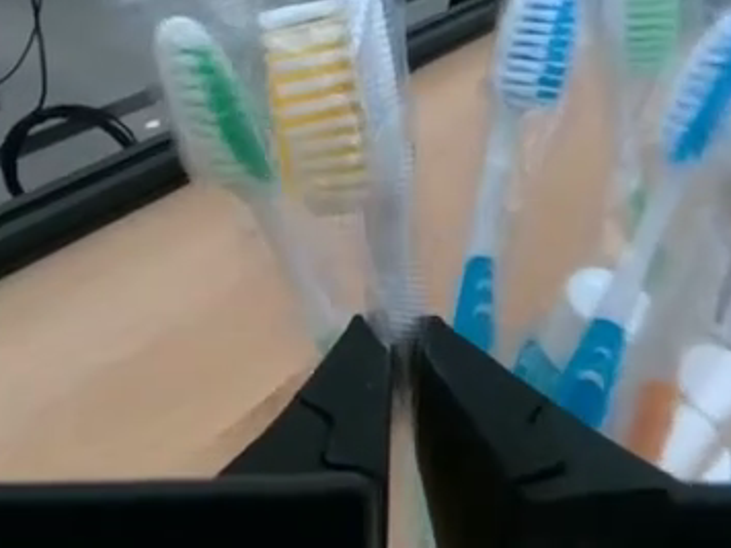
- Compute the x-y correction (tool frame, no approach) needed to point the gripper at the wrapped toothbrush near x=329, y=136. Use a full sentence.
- To center the wrapped toothbrush near x=329, y=136 on the tool axis, the gripper moves 1.1 centimetres to the left and 3.4 centimetres up.
